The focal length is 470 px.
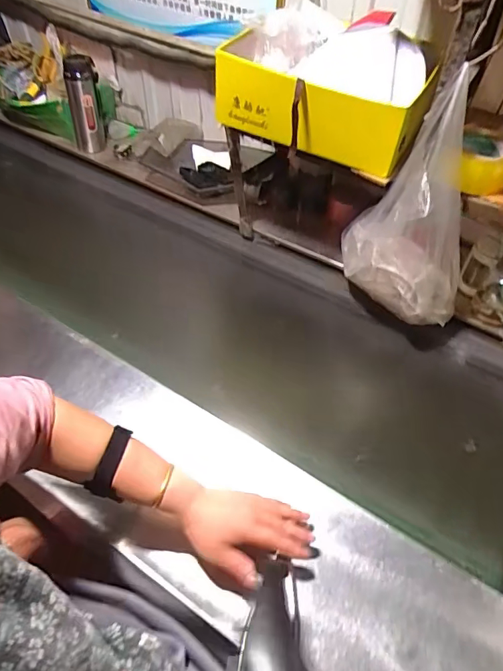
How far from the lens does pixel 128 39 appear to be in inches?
46.56

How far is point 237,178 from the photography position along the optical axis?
41.11 inches

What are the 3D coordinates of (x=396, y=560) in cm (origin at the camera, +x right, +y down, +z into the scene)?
(18.4, 28.6, 59.7)

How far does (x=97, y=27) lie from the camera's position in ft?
4.02

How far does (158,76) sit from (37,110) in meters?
0.34

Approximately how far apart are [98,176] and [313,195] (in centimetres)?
56.5

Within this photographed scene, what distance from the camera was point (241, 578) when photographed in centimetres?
53.3

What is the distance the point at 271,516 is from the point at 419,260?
49.8cm

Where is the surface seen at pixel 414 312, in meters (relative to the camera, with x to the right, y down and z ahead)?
(0.279, -0.040, 0.802)

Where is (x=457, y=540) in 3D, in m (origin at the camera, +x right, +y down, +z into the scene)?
(0.284, 0.281, 0.644)

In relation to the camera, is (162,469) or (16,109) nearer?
(162,469)

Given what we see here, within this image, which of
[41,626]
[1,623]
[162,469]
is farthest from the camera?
[162,469]

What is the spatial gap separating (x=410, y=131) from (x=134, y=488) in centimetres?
67.8

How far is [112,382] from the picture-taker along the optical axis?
2.481ft

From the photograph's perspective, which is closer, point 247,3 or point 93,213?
point 247,3

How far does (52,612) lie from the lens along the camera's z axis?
337 millimetres

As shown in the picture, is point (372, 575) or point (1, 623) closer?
point (1, 623)

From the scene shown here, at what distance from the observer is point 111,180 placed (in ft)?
4.04

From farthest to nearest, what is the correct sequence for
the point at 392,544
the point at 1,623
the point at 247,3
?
the point at 247,3
the point at 392,544
the point at 1,623

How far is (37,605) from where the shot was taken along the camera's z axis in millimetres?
323

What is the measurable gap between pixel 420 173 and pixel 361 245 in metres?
0.19

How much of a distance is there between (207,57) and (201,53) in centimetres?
2.0

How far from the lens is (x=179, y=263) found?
42.61 inches
